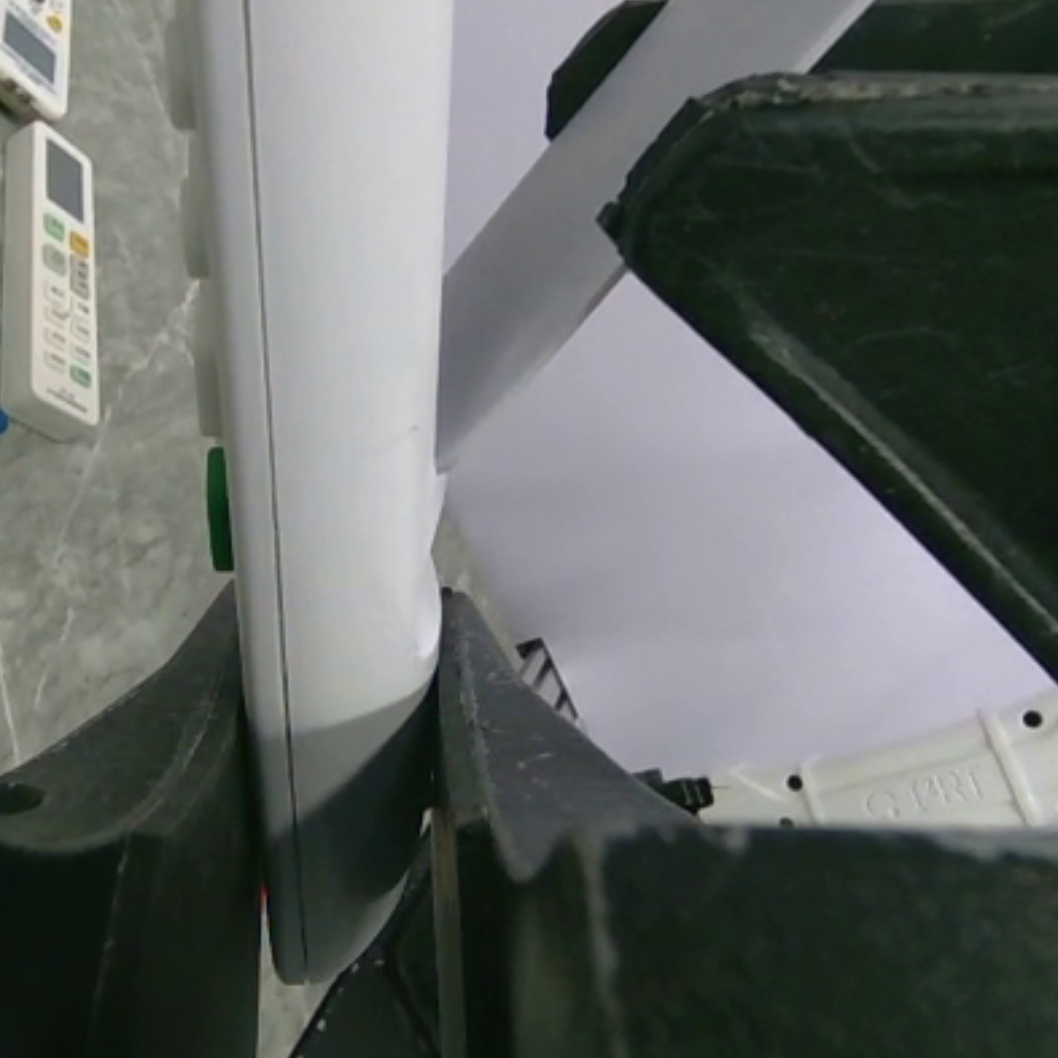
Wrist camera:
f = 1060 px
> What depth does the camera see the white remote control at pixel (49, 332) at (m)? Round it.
0.41
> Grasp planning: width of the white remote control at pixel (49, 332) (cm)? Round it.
4
